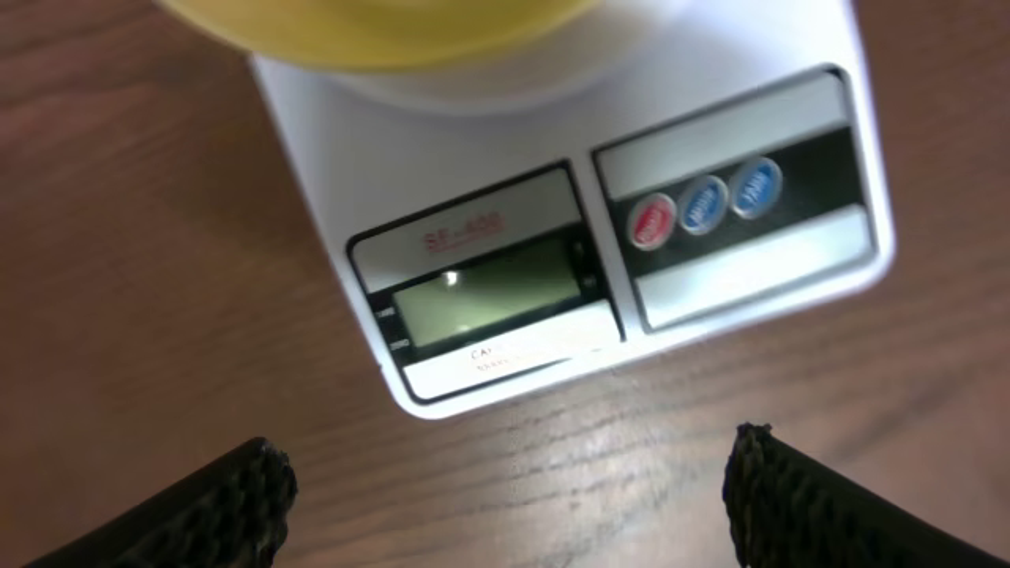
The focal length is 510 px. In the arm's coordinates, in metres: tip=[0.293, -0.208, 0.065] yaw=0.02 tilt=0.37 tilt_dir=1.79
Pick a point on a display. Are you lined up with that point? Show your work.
Display: pixel (475, 297)
Where the gripper would land: (521, 379)
Offset right in the picture ≈ -0.013 m
Offset up in the picture ≈ 0.025 m
Picture right, in the arm's axes = (cos(yaw), sin(yaw)) = (cos(0.02), sin(0.02)) = (1.000, 0.020)
Picture up, in the arm's axes = (-sin(yaw), cos(yaw)) = (-0.020, 1.000)
Move = offset right × picture right + offset up × picture up = -0.013 × (1.000, 0.020) + 0.025 × (-0.020, 1.000) = (-0.013, 0.025) m
Goal = tip + move = (0.293, -0.208) + (-0.013, 0.025) = (0.280, -0.183) m
Length of the move = √((-0.013)² + 0.025²) = 0.028 m
Lined up (within 0.02 m)? 0.028 ≥ 0.02, so no
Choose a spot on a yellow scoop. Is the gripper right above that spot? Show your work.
Yellow scoop: pixel (261, 30)
Where the gripper would land: (521, 379)
Offset right in the picture ≈ -0.041 m
Offset up in the picture ≈ 0.078 m
Picture right, in the arm's axes = (cos(yaw), sin(yaw)) = (cos(0.02), sin(0.02)) = (1.000, 0.020)
Picture up, in the arm's axes = (-sin(yaw), cos(yaw)) = (-0.020, 1.000)
Move = offset right × picture right + offset up × picture up = -0.041 × (1.000, 0.020) + 0.078 × (-0.020, 1.000) = (-0.043, 0.077) m
Goal = tip + move = (0.293, -0.208) + (-0.043, 0.077) = (0.250, -0.131) m
Length of the move = √((-0.043)² + 0.077²) = 0.088 m
Lined up (within 0.02 m)? 0.088 ≥ 0.02, so no
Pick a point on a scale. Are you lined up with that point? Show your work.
Scale: pixel (565, 234)
Where the gripper would land: (521, 379)
Offset right in the picture ≈ 0.012 m
Offset up in the picture ≈ 0.044 m
Picture right, in the arm's axes = (cos(yaw), sin(yaw)) = (cos(0.02), sin(0.02)) = (1.000, 0.020)
Picture up, in the arm's axes = (-sin(yaw), cos(yaw)) = (-0.020, 1.000)
Move = offset right × picture right + offset up × picture up = 0.012 × (1.000, 0.020) + 0.044 × (-0.020, 1.000) = (0.011, 0.044) m
Goal = tip + move = (0.293, -0.208) + (0.011, 0.044) = (0.304, -0.164) m
Length of the move = √(0.011² + 0.044²) = 0.045 m
Lined up (within 0.02 m)? 0.045 ≥ 0.02, so no
